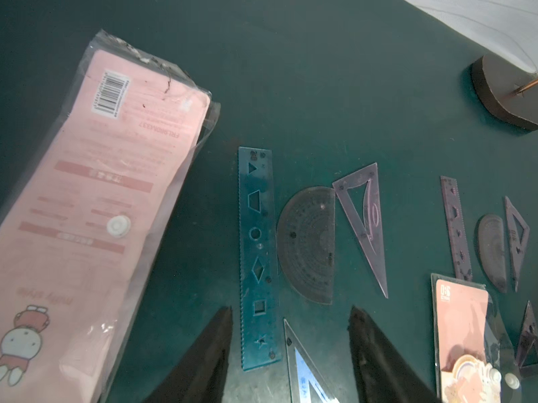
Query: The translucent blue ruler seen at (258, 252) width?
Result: Approx. 2.9 centimeters.
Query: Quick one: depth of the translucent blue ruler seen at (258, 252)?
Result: Approx. 17.8 centimeters.
